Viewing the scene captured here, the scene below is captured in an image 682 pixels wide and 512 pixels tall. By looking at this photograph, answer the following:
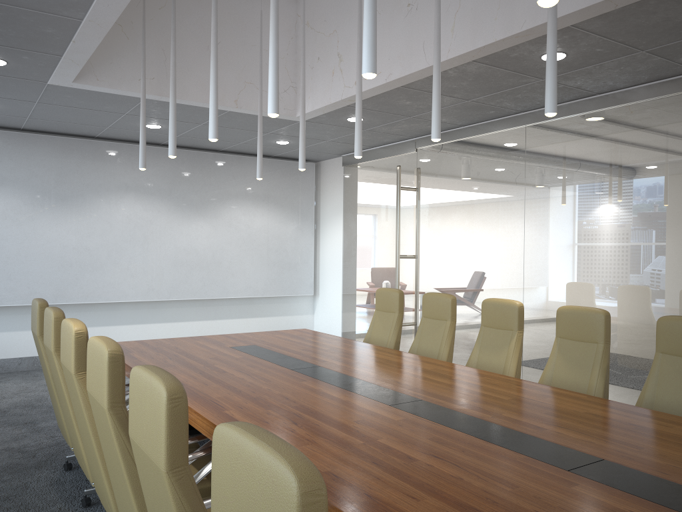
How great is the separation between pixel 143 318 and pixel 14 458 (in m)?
4.61

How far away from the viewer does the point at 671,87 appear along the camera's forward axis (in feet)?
18.6

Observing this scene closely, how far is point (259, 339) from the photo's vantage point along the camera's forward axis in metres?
6.07

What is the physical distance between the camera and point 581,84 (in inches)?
233

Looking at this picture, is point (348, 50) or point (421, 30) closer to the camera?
point (421, 30)

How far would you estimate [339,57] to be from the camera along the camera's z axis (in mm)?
6612

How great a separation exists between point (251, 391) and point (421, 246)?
5.31 metres

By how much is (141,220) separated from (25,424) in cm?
402

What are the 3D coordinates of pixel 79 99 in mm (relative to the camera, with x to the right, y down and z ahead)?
(-2977, -1786, 6727)

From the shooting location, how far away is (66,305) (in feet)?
29.4

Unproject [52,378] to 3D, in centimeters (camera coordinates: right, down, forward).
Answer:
(-217, 92, 444)

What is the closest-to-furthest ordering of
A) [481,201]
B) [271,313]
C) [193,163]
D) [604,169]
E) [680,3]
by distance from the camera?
[680,3] < [604,169] < [481,201] < [193,163] < [271,313]

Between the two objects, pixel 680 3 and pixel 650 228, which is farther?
pixel 650 228

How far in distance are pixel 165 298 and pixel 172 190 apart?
5.76ft

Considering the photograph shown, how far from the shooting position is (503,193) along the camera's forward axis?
7.41m

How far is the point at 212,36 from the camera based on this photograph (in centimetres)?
442

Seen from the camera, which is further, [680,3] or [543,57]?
[543,57]

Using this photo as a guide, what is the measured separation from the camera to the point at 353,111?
7179 mm

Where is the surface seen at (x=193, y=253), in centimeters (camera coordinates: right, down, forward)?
(-245, -4, 982)

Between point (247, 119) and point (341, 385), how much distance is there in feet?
15.3

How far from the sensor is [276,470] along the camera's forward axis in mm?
1152

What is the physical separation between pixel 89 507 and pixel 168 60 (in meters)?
4.62

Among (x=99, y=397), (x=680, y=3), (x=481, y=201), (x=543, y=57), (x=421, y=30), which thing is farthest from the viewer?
(x=481, y=201)
